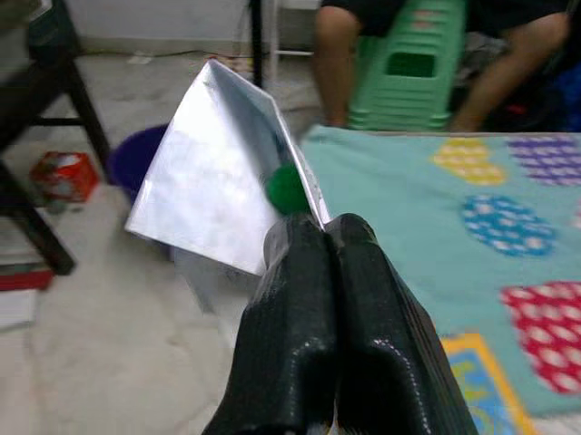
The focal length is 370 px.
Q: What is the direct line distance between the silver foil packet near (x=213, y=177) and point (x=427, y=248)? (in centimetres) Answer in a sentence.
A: As the crow flies, the silver foil packet near (x=213, y=177) to point (x=427, y=248) is 46.2 cm.
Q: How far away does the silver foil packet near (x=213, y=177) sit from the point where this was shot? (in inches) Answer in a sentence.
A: The silver foil packet near (x=213, y=177) lies at roughly 4.6 in from the camera.
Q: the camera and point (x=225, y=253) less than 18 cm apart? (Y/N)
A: Y
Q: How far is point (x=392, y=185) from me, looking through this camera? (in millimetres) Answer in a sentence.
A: Point (x=392, y=185) sits 614 mm from the camera.
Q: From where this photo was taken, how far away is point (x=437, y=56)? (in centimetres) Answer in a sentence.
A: In this image, the depth of point (x=437, y=56) is roughly 115.8 cm.
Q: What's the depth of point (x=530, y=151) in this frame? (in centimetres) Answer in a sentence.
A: The camera is separated from point (x=530, y=151) by 69.7 cm.
